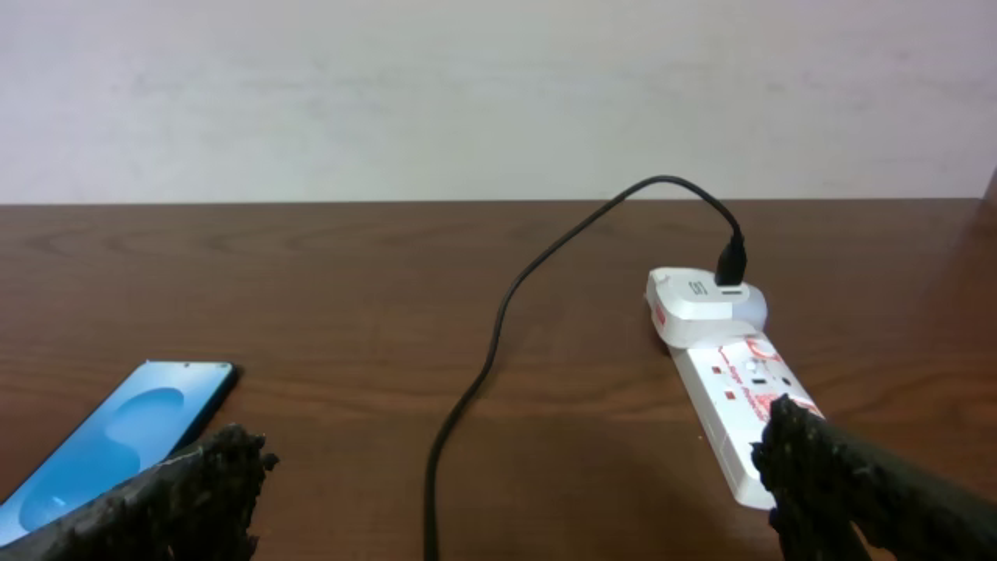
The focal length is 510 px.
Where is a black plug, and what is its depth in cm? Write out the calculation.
Position in the image: (732, 264)
Edge pixels: (726, 286), (739, 236)
Size in the image = sqrt((739 - 726)^2 + (286 - 236)^2) = 52 px
Actual size ≈ 3.4 cm
Depth = focal length * actual size / size in the image = 510 * 3.4 / 52 = 33.3 cm
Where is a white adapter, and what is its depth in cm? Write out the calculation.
Position in the image: (708, 317)
Edge pixels: (691, 398), (779, 357)
Size in the image = sqrt((779 - 691)^2 + (398 - 357)^2) = 97 px
Actual size ≈ 6.3 cm
Depth = focal length * actual size / size in the image = 510 * 6.3 / 97 = 33.1 cm
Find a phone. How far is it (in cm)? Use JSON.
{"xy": [150, 418], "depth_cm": 31.1}
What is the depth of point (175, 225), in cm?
57.2
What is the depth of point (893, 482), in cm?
6.7
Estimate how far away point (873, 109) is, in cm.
54.3
